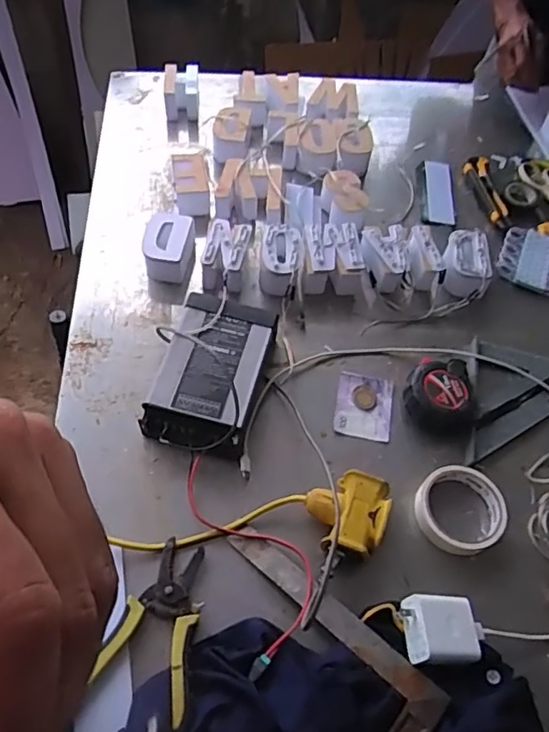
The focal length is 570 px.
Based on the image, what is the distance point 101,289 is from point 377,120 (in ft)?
1.901

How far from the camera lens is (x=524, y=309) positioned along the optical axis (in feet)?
2.647

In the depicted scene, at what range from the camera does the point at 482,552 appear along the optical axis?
594 mm

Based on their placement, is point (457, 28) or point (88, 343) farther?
point (457, 28)

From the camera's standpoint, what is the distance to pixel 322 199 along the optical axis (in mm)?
851

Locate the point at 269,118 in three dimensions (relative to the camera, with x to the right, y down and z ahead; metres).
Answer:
(-0.007, -0.394, 0.910)

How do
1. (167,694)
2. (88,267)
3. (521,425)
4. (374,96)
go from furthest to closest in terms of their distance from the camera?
(374,96) > (88,267) > (521,425) > (167,694)

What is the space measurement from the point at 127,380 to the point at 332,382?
9.61 inches

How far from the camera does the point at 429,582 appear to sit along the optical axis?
578mm

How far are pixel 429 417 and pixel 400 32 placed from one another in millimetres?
1381

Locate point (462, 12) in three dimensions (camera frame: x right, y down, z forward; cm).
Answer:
(52.0, -98.0, 158.5)

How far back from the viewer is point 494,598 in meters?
0.571

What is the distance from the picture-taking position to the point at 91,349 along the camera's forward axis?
69.3 cm

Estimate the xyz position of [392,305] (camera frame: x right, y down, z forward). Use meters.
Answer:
(0.159, -0.081, 0.770)

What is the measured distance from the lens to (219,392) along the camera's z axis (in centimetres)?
62.2

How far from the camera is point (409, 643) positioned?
0.513 meters

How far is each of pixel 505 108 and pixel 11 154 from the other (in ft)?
5.063

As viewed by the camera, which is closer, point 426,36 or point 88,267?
point 88,267

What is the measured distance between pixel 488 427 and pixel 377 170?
48.8 centimetres

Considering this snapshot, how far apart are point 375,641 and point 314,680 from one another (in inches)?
2.59

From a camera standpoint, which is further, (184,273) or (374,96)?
(374,96)

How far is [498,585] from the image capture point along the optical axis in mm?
581

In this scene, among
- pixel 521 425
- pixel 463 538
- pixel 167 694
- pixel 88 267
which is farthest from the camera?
pixel 88 267
